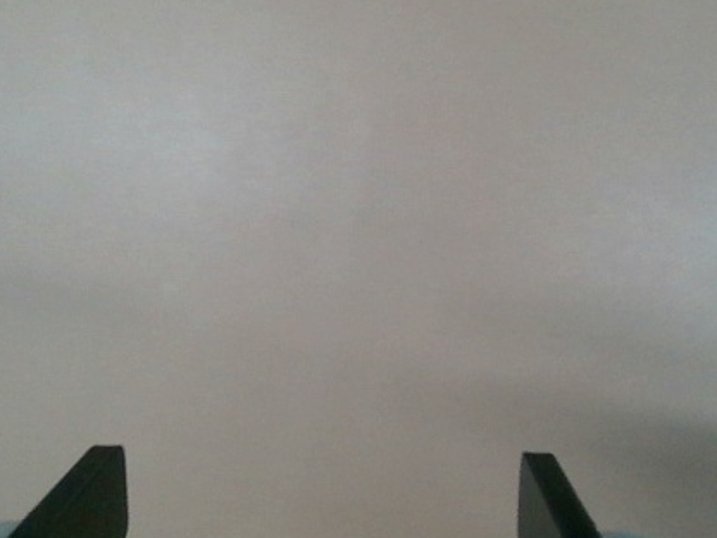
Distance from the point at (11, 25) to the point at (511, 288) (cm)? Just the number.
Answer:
47.7
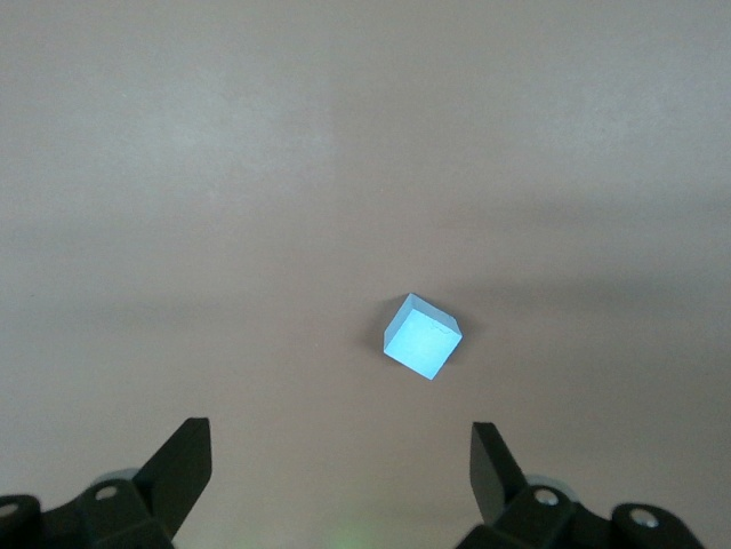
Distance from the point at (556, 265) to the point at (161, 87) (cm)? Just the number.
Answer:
47.7
